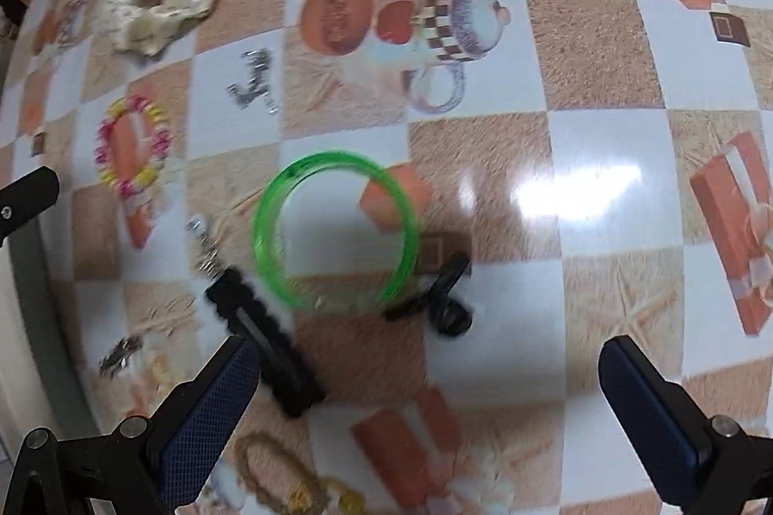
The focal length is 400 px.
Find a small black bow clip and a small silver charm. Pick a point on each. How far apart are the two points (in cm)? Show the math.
Small black bow clip: at (450, 318), depth ≈ 17.5 cm
Small silver charm: at (257, 87), depth ≈ 19.4 cm
Gap in the image plane ≈ 15.3 cm
Depth gap = 19.4 - 17.5 = 1.9 cm
Total distance = √(gap in the image plane² + depth gap²) = √(15.3² + 1.9²) = 15.4 cm
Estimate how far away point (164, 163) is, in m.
0.200
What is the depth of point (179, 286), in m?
0.197
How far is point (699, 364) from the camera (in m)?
0.161
